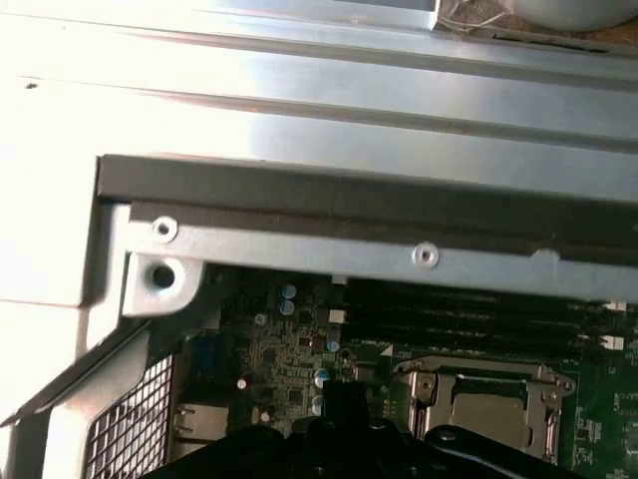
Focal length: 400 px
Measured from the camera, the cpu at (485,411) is 8.4 in away.
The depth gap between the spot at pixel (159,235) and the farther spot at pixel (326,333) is 5.7 in.
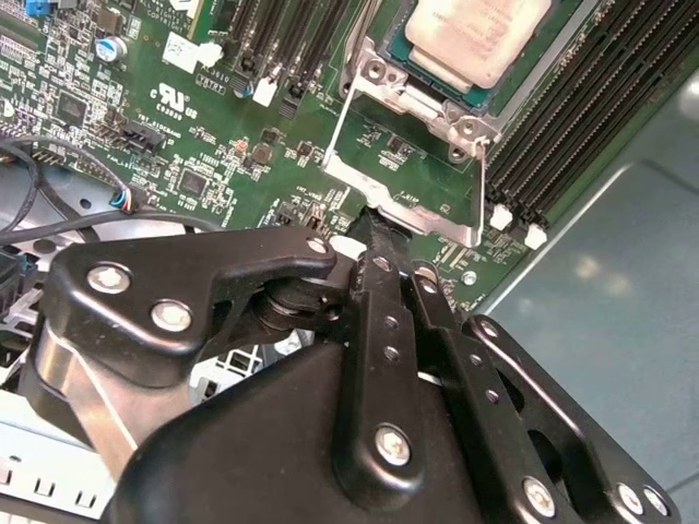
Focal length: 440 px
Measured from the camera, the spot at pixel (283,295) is 4.3 in away.
